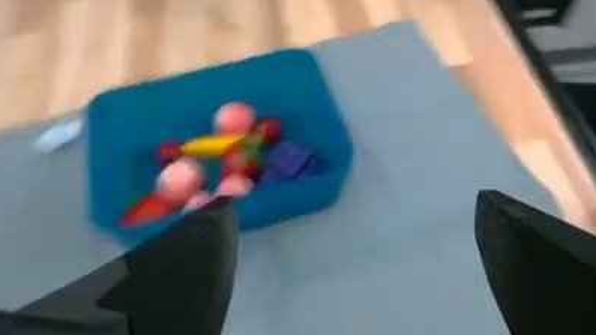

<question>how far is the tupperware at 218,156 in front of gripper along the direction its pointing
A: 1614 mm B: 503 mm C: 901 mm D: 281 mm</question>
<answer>D</answer>
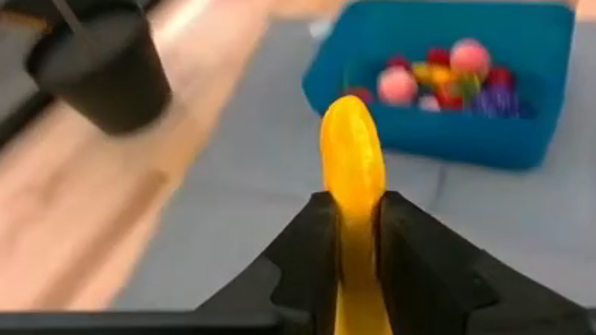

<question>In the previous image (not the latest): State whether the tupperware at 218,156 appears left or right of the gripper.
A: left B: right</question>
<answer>A</answer>
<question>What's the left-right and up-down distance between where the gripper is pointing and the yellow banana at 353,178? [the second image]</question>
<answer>1 mm to the left, then 11 mm up.</answer>
